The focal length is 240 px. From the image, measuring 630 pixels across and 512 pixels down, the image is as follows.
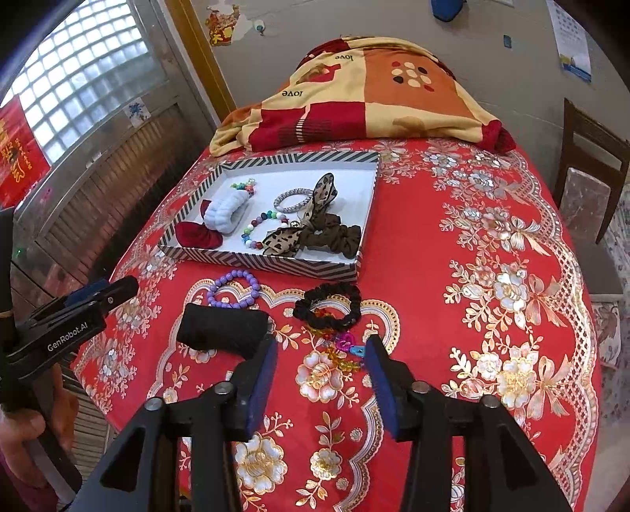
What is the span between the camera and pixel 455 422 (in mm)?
63

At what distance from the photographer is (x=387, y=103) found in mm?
402

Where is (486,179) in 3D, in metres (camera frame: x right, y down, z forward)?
(0.286, -0.168, 0.311)

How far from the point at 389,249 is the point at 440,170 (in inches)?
7.99

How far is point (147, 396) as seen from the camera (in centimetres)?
23.8

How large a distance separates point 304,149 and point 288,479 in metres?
0.548

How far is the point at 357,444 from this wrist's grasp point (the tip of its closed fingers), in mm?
121

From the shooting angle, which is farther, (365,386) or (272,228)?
(272,228)

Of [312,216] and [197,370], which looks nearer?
[197,370]

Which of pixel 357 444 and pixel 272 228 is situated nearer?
pixel 357 444

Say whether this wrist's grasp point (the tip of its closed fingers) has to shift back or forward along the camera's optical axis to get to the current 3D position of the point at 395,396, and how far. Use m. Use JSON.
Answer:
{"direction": "back", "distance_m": 0.053}

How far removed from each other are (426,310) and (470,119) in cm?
44.2

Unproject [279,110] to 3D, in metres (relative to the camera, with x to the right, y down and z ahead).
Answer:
(-0.093, -0.421, 0.493)

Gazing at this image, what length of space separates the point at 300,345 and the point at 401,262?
0.145 metres

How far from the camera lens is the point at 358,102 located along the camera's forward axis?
0.419 meters

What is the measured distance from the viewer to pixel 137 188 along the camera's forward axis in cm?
52.8

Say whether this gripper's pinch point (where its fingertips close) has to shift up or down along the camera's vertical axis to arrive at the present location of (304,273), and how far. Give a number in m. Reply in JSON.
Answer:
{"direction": "up", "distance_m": 0.044}

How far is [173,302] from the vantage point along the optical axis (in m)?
0.312

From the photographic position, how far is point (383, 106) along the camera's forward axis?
15.79 inches

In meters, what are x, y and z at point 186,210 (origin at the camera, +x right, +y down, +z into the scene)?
(-0.241, -0.128, 0.391)

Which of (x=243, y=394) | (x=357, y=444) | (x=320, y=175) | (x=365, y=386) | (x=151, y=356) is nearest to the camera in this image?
(x=243, y=394)

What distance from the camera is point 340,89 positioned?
1.438ft

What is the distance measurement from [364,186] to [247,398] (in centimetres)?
34.4

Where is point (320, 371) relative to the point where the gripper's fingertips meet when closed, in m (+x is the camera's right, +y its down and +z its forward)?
(0.002, 0.051, 0.091)

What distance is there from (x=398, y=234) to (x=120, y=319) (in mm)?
474

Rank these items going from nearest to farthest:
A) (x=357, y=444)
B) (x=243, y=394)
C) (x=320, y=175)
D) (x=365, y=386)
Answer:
(x=243, y=394), (x=357, y=444), (x=365, y=386), (x=320, y=175)

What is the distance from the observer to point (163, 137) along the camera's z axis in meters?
0.561
